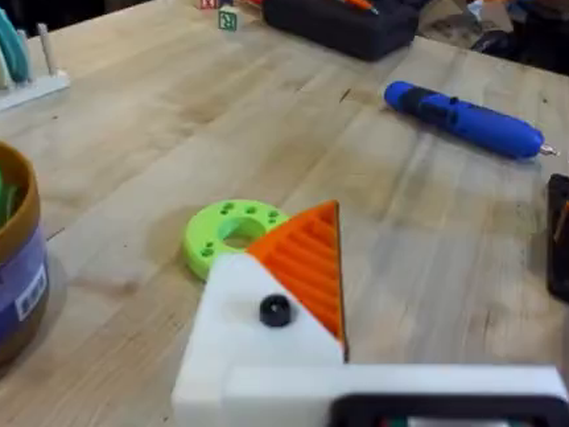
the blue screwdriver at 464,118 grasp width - 4.7 cm
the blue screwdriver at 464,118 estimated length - 23.0 cm
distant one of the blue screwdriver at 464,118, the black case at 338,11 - the black case
